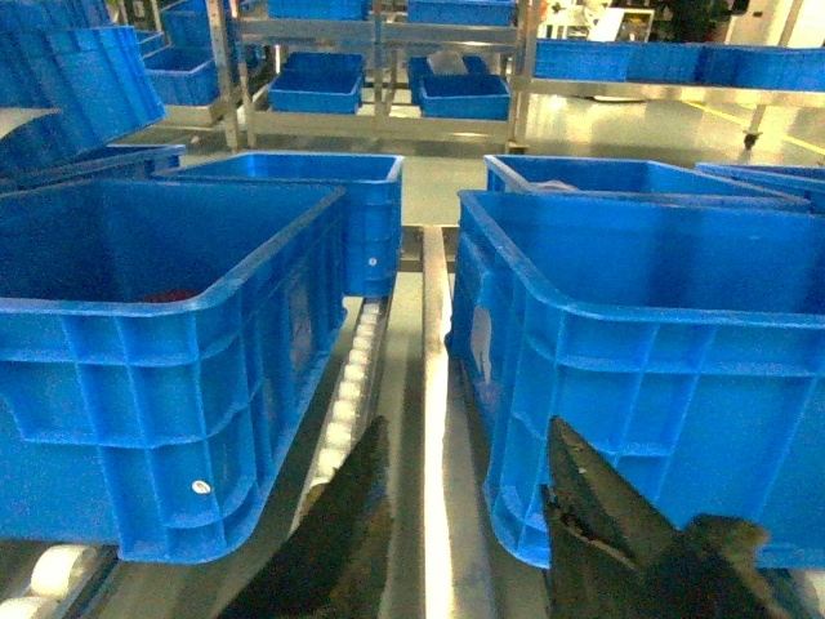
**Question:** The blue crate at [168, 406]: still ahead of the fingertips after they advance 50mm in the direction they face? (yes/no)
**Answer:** yes

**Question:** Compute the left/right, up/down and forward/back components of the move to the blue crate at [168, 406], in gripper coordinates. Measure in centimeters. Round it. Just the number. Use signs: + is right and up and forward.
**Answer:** (-14, -10, 13)

